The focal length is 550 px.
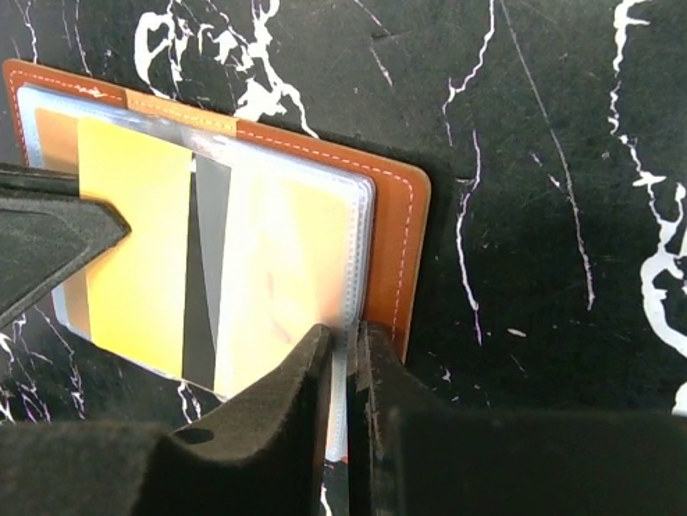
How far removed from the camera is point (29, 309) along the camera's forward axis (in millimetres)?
258

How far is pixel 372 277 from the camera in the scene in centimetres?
14.3

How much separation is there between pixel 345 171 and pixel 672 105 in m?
0.07

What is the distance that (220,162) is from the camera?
0.15 metres

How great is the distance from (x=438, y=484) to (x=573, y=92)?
0.10 m

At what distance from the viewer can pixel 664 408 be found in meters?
0.12

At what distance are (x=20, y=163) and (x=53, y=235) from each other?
7.1cm

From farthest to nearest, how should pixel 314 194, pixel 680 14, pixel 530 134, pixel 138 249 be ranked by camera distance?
1. pixel 138 249
2. pixel 314 194
3. pixel 530 134
4. pixel 680 14

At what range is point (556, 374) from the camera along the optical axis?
131 mm

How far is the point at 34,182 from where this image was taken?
0.554ft

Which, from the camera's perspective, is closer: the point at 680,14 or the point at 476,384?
the point at 680,14

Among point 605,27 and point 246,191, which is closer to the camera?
point 605,27

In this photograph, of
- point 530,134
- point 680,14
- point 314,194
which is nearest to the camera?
point 680,14

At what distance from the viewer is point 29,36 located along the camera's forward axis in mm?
184

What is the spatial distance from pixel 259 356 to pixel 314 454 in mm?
61

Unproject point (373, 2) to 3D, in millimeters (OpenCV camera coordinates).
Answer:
(7, -56, 121)

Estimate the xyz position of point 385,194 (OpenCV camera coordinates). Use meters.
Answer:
(0.010, -0.015, 0.132)

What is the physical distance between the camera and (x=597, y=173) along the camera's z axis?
110 millimetres

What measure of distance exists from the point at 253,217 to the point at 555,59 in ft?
0.27

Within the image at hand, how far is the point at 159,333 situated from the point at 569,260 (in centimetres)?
13.2

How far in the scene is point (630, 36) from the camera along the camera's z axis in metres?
0.10

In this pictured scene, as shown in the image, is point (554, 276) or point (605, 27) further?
point (554, 276)

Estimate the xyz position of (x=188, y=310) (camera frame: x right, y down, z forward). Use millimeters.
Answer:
(-49, 17, 175)
